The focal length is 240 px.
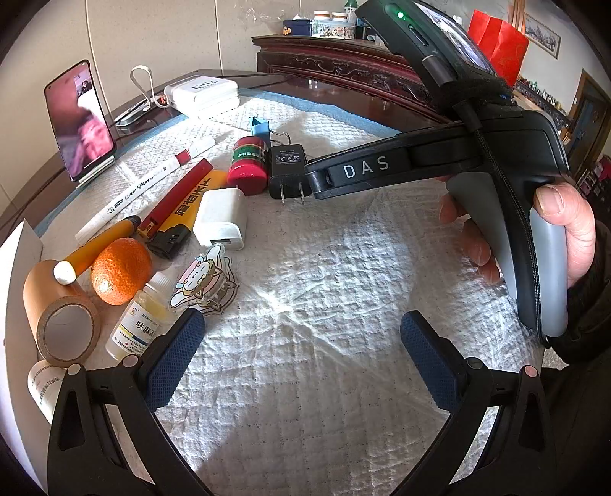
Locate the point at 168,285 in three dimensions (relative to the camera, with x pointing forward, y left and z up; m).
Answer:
(0.107, 0.069, -0.019)

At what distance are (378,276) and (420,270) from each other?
29 mm

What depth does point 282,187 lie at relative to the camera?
152 millimetres

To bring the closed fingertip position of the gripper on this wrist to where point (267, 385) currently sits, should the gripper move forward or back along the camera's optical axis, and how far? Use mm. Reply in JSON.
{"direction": "back", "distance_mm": 37}

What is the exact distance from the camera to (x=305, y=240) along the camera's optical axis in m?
0.14

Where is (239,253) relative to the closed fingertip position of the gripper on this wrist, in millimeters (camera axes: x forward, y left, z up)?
(5, 37, 33)

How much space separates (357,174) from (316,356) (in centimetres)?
8.5

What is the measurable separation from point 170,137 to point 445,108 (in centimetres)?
27.7

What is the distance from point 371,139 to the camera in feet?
0.71

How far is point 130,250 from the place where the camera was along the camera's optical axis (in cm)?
9.8

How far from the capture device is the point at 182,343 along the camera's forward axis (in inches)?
3.28

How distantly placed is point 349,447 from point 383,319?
6.7 centimetres

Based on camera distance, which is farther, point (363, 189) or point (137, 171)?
point (137, 171)

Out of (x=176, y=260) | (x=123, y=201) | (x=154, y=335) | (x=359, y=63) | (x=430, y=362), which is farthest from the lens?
(x=359, y=63)

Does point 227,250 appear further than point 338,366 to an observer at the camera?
Yes

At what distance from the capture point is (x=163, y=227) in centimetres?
13.1

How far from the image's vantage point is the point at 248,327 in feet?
0.36

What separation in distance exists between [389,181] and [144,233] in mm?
142

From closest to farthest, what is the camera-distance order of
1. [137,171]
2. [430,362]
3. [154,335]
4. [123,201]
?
[430,362]
[154,335]
[123,201]
[137,171]

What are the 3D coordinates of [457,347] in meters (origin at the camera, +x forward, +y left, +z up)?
(0.100, -0.085, -0.054)

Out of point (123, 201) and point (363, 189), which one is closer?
point (363, 189)

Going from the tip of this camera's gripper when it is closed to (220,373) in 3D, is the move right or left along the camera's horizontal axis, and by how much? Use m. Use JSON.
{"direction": "left", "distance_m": 0.038}

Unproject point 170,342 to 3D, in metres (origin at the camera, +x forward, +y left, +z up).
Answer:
(0.077, 0.052, -0.036)

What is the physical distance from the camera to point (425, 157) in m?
0.08

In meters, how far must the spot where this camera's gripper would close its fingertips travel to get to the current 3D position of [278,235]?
0.05

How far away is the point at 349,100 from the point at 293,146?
0.647ft

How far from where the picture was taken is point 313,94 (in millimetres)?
298
